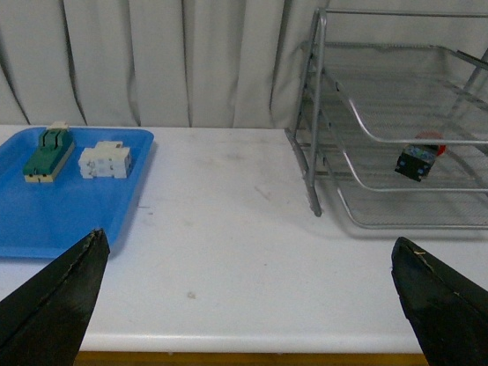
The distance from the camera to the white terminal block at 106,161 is 0.58 m.
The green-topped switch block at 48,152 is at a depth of 0.60 m.
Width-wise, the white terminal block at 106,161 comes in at 0.08 m.
